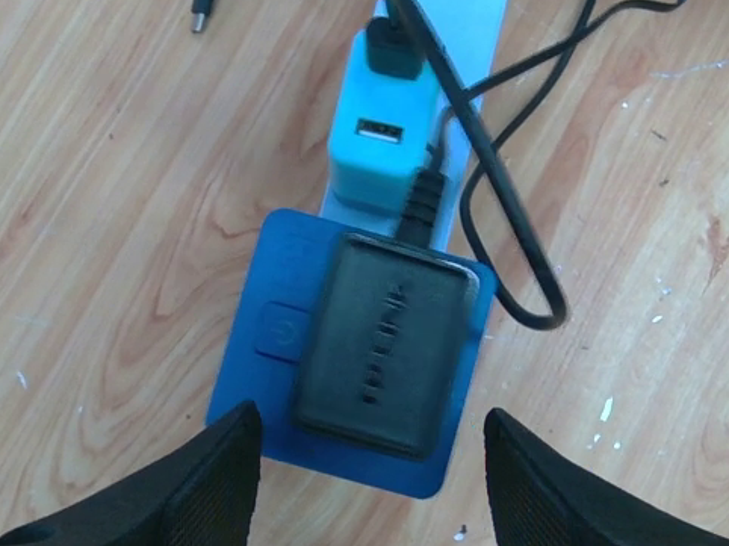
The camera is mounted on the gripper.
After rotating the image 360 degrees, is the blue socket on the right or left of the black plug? Left
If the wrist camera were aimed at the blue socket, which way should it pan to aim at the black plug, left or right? Right
